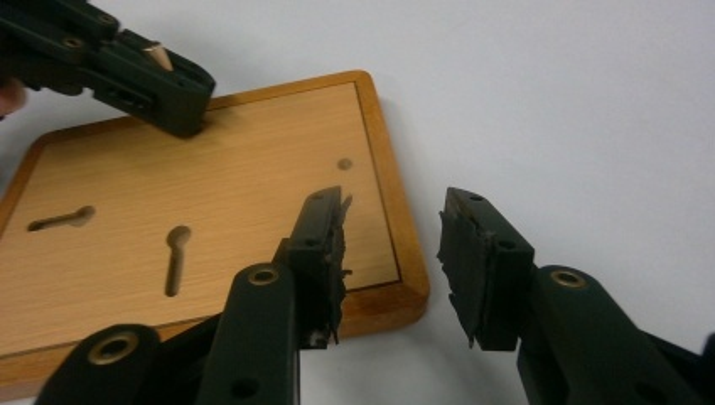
[request] Figure out whether point [501, 340] or point [115, 316] is nearer the camera.
[reply] point [501, 340]
[request] Can you tell me which is farther away, point [107, 132] or point [471, 31]?
[reply] point [471, 31]
[request] How far is point [532, 66] from me, looking through this camera (cm)? Roughly is fine. Just the number.
[reply] 20
[request] Guess how far point [144, 338] is from the lens. Give it in cm. Roughly is fine. Just the number.
[reply] 6
[request] So how far away from us is point [631, 289] in this picture (cm)? Roughly is fine. Just the number.
[reply] 13
[request] Q: distance between point [532, 66] and point [144, 338] (cm)? Roughly is fine. Just the number.
[reply] 21
[request] I'm wondering how far point [501, 340] is from point [107, 132]. Give it in cm. Roughly is fine. Just the number.
[reply] 19
